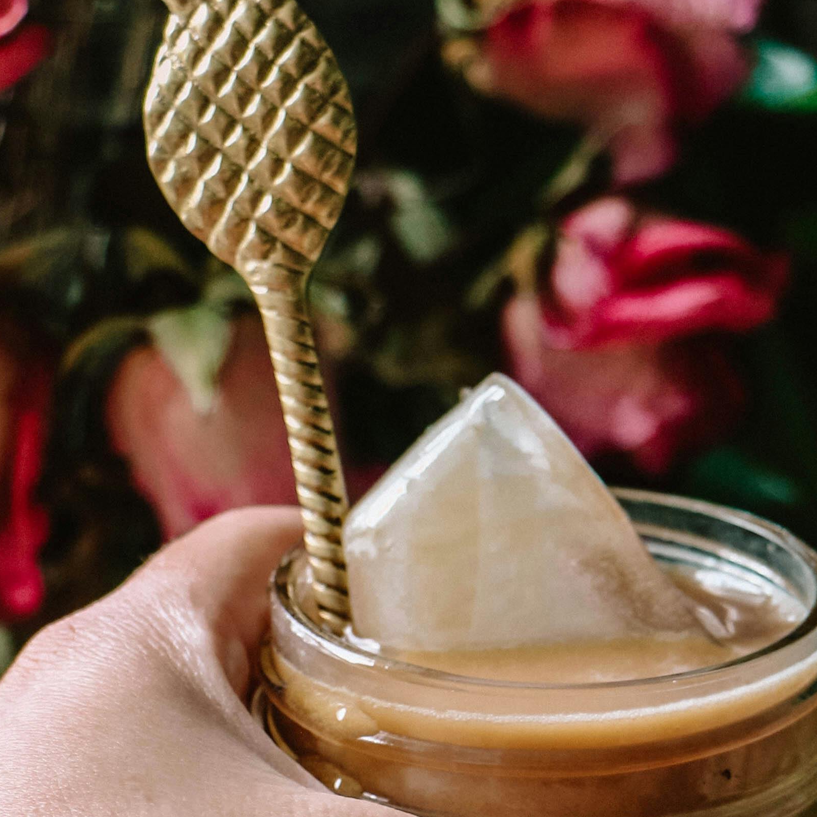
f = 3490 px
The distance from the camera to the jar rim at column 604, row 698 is 41.0 centimetres.
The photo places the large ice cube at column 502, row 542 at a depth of 43.3 centimetres.
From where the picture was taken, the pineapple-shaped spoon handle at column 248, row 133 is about 41.7 centimetres away.
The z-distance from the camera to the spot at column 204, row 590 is 45.9 centimetres.
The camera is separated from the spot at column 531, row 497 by 43.3 centimetres.
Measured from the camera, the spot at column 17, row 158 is 53.7 centimetres away.
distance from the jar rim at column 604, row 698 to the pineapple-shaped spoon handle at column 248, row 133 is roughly 8.0 centimetres
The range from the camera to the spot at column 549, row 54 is 52.4 centimetres.
